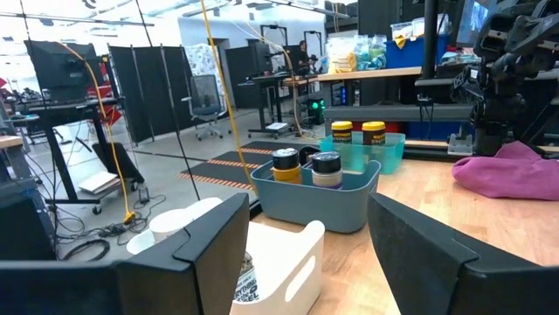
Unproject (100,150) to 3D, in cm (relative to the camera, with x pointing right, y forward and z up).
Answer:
(-193.4, 298.8, 10.0)

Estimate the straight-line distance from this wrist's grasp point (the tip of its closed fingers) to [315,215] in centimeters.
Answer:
33.5

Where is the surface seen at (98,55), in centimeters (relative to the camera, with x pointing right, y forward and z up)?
(-179.6, 274.1, 102.3)

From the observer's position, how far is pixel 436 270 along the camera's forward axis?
6.6cm

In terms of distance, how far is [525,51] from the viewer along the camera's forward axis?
0.423 meters

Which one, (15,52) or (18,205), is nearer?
(18,205)

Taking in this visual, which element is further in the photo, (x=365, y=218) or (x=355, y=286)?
(x=365, y=218)

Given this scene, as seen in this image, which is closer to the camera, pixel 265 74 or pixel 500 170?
pixel 500 170

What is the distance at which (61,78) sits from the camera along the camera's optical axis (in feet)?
7.782

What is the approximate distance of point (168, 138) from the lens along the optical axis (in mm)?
5569

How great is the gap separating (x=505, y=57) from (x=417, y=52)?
190.6 cm

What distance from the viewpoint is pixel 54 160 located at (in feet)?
8.314

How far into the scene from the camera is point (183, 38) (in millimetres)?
5891

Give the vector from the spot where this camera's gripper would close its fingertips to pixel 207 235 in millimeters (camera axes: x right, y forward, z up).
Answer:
(-29, -39, 0)

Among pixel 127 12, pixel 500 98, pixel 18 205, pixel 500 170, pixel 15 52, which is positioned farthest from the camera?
pixel 127 12

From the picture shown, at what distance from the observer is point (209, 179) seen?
10.435ft

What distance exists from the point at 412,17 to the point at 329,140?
235.1 centimetres

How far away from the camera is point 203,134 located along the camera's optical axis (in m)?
5.490

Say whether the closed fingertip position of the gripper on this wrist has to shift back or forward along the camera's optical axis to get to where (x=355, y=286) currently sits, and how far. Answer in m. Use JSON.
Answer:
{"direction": "forward", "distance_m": 0.220}

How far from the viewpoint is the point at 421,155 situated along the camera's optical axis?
27.72 inches

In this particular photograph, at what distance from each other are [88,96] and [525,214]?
3225mm

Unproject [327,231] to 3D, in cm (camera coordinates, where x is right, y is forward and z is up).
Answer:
(7.2, 44.5, -11.1)

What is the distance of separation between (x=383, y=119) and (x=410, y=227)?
7.907 ft

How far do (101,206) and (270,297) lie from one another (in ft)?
10.203

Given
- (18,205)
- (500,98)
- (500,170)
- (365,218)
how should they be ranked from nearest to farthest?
(365,218), (500,170), (500,98), (18,205)

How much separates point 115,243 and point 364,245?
2.238 meters

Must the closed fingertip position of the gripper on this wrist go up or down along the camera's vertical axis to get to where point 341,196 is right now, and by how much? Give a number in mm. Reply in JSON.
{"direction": "down", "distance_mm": 31}
